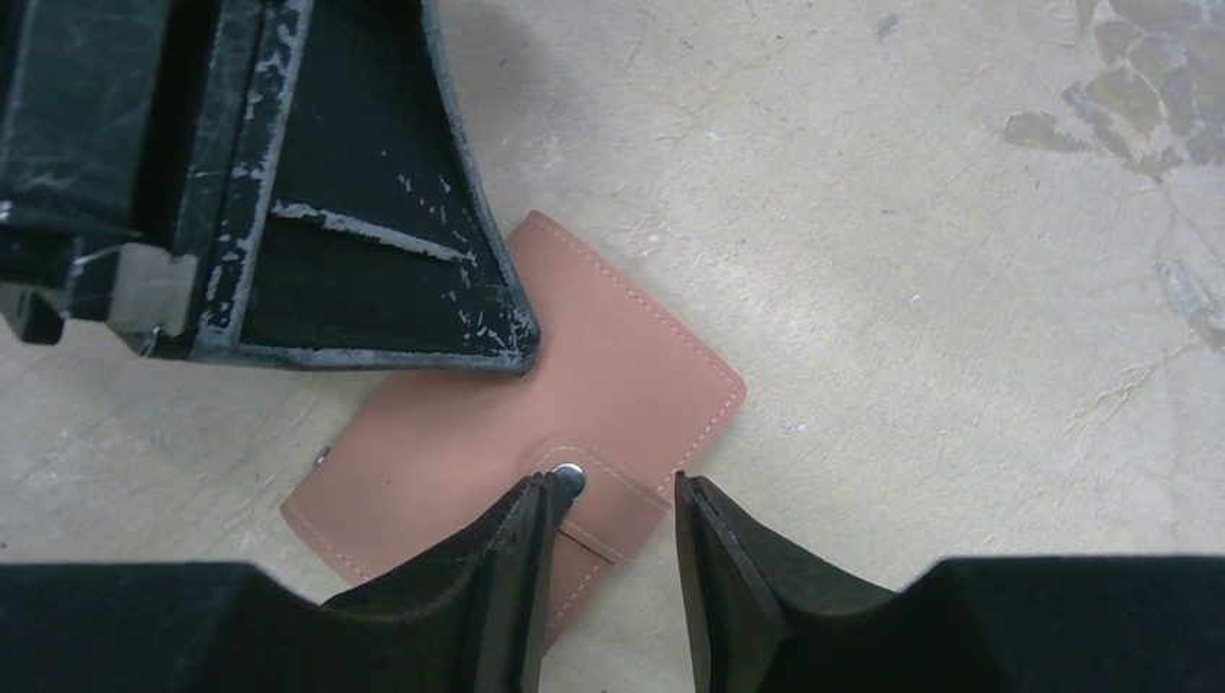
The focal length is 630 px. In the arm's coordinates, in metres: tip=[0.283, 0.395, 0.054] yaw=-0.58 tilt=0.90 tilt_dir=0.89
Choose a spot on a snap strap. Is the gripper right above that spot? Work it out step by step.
Snap strap: at (614, 527)
Spot straight below the gripper: (604, 501)
Offset right in the image ≈ 0.003 m
Offset up in the image ≈ -0.006 m
Image right, in the arm's axes = (cos(yaw), sin(yaw)) = (cos(-0.58), sin(-0.58)) = (0.836, -0.548)
Image up, in the arm's axes = (-sin(yaw), cos(yaw)) = (0.548, 0.836)
Move = offset right × image right + offset up × image up = 0.003 × (0.836, -0.548) + (-0.006) × (0.548, 0.836) = (-0.001, -0.007) m
New position = tip + move = (0.283, 0.395) + (-0.001, -0.007) = (0.282, 0.388) m
Distance to move = √((-0.001)² + (-0.007)²) = 0.007 m
Lined up (within 0.02 m)? 0.007 < 0.02, so yes
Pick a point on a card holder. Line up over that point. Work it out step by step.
Card holder: at (636, 361)
Spot straight below the gripper: (604, 501)
Offset right in the image ≈ 0.009 m
Offset up in the image ≈ 0.038 m
Image right, in the arm's axes = (cos(yaw), sin(yaw)) = (cos(-0.58), sin(-0.58)) = (0.836, -0.548)
Image up, in the arm's axes = (-sin(yaw), cos(yaw)) = (0.548, 0.836)
Move = offset right × image right + offset up × image up = 0.009 × (0.836, -0.548) + 0.038 × (0.548, 0.836) = (0.028, 0.027) m
New position = tip + move = (0.283, 0.395) + (0.028, 0.027) = (0.311, 0.422) m
Distance to move = √(0.028² + 0.027²) = 0.039 m
Lined up to begin with (within 0.02 m)? 0.039 ≥ 0.02, so no
